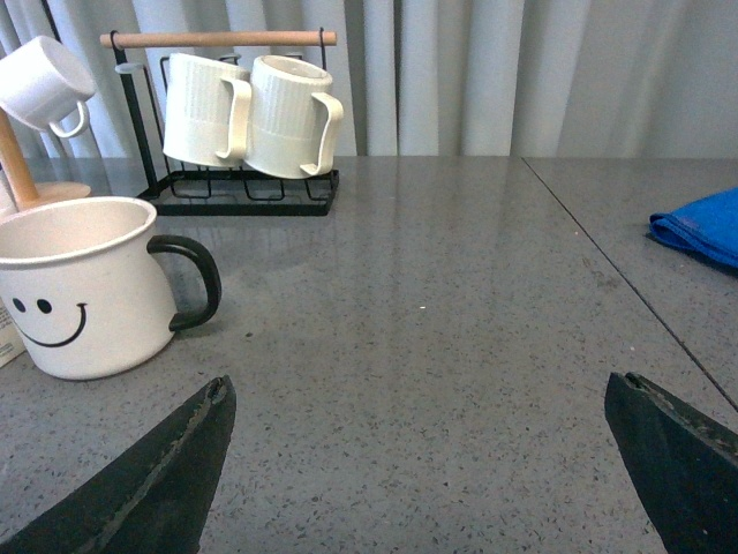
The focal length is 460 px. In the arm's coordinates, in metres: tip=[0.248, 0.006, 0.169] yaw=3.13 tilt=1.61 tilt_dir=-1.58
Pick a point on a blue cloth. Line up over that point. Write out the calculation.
Blue cloth: pixel (703, 225)
Where the gripper would land: below the image
Error right in the image ≈ 0.291 m
Error up in the image ≈ 0.314 m
Image right, in the arm's axes = (cos(yaw), sin(yaw)) = (cos(3.13), sin(3.13)) = (-1.000, 0.012)
Image up, in the arm's axes = (-sin(yaw), cos(yaw)) = (-0.012, -1.000)
Move = error right × image right + error up × image up = 0.291 × (-1.000, 0.012) + 0.314 × (-0.012, -1.000) = (-0.295, -0.311) m
New position = tip + move = (0.248, 0.006) + (-0.295, -0.311) = (-0.047, -0.305) m
Distance to move = √((-0.295)² + (-0.311)²) = 0.429 m
Lined up already (within 0.02 m)? 0.429 ≥ 0.02, so no
